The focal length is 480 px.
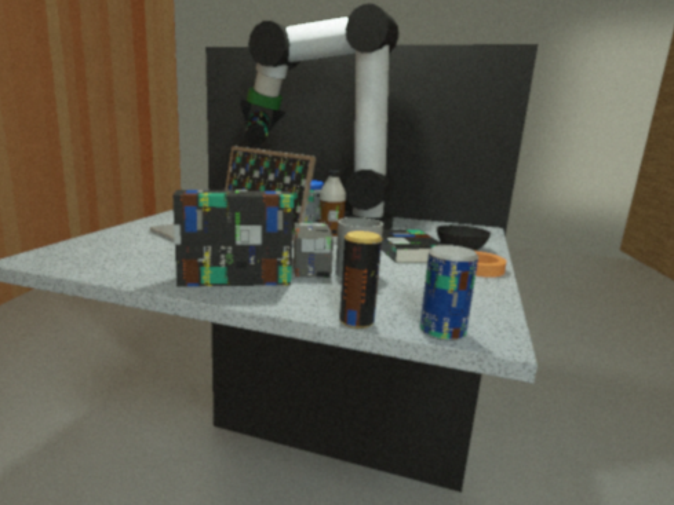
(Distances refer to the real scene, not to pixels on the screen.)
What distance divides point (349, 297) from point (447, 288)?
0.134 meters

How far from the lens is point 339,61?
1437 millimetres

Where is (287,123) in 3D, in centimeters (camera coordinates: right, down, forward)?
(-15.9, -41.2, 152.4)

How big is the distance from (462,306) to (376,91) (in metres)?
0.749

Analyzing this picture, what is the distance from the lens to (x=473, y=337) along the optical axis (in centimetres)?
68.9

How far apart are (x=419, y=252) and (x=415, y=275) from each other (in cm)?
10.0

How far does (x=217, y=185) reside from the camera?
5.391ft

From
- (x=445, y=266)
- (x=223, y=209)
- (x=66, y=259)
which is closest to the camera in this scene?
(x=445, y=266)

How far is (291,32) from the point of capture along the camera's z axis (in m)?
1.238

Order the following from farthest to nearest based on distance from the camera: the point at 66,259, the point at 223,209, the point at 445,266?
the point at 66,259 → the point at 223,209 → the point at 445,266

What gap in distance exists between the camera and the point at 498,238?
1302 millimetres

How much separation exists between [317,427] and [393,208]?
0.879 m

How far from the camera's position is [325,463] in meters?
1.770

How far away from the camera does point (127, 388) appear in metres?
2.131

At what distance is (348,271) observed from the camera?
0.671 metres

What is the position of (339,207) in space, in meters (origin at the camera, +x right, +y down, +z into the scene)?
(0.006, -0.108, 1.142)

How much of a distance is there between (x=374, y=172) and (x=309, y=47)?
360 millimetres

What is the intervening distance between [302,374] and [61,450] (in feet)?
3.141

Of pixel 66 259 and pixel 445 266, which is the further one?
pixel 66 259

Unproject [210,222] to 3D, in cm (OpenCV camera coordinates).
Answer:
(-21.2, -5.1, 78.8)

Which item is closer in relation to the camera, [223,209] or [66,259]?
[223,209]

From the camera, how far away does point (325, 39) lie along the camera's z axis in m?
1.219
